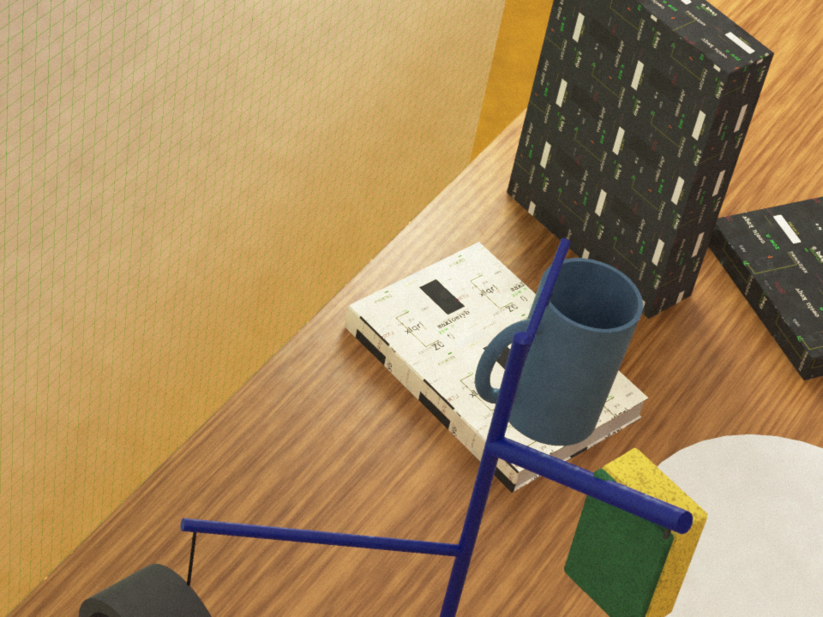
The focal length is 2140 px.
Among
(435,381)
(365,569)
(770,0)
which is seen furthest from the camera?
(770,0)

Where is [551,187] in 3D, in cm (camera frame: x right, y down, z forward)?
(12.3, -10.6, 187.9)

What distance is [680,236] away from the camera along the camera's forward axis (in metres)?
1.78

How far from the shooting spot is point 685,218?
1.77 meters

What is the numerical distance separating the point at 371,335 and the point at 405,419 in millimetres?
80

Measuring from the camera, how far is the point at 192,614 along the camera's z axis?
131.4 centimetres

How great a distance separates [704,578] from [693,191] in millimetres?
317

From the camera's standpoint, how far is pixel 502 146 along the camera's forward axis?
77.90 inches

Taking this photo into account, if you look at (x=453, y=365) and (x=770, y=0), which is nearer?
(x=453, y=365)

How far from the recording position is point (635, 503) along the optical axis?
46.80 inches

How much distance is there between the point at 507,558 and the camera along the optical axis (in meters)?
1.64

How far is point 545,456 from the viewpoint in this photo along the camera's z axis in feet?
4.09

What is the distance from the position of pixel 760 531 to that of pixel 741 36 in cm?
39.1

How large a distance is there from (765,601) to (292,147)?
772 millimetres

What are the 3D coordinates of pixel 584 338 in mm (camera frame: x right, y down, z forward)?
(106, 19, 1313)

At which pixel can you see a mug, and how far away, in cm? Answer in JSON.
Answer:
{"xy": [568, 352], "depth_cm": 132.4}

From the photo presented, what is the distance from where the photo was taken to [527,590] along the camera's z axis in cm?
162.1

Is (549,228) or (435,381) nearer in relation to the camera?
(435,381)
